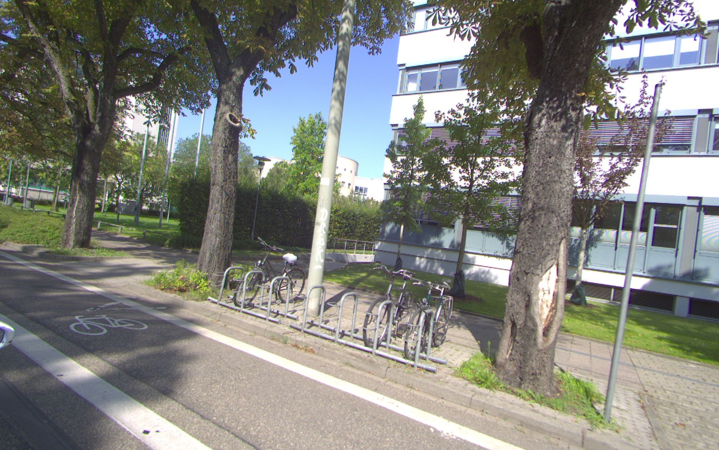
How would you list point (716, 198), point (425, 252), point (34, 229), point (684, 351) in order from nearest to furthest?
point (684, 351) < point (34, 229) < point (716, 198) < point (425, 252)

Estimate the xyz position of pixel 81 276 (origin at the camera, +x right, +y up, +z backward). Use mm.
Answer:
(-5742, -821, -7590)

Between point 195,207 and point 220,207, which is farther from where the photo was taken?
point 195,207

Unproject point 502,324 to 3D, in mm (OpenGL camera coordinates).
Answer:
(3072, -1855, -8022)

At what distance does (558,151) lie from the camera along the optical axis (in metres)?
4.16

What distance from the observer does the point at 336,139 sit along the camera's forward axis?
6481 mm

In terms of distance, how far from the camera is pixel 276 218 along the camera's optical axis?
787 inches

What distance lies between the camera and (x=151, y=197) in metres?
52.7

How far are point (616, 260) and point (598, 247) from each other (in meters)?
0.76

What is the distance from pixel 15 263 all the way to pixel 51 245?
293 cm

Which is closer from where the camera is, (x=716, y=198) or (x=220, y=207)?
(x=220, y=207)

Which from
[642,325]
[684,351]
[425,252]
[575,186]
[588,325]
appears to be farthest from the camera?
[425,252]

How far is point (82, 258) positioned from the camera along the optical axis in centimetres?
981

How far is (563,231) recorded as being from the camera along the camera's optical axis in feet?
13.6

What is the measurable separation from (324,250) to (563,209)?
3.77 meters

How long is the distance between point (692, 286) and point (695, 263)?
80 centimetres

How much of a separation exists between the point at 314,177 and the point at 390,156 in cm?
1727

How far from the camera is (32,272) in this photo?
7.18 metres

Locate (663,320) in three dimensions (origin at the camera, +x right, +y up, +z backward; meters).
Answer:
(8.99, -2.43, -11.00)

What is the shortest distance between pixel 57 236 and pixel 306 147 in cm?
2232

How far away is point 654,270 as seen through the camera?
13.5 m

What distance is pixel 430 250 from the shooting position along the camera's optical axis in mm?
17843

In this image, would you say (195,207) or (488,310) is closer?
(488,310)
